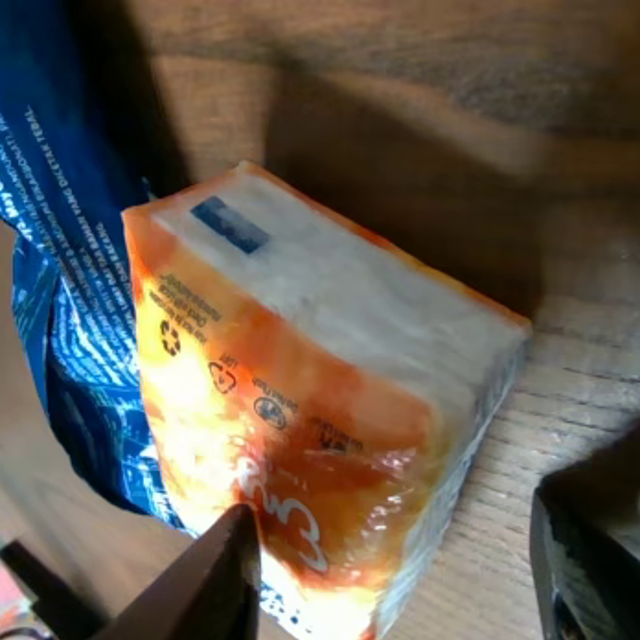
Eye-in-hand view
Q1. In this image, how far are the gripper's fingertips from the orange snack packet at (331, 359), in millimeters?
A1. 41 millimeters

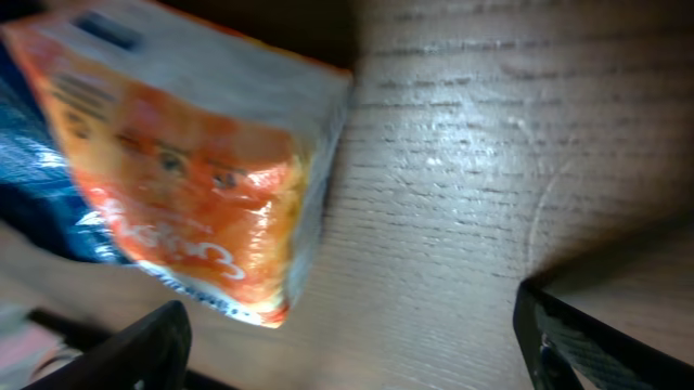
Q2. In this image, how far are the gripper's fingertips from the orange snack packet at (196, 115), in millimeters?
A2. 66 millimeters

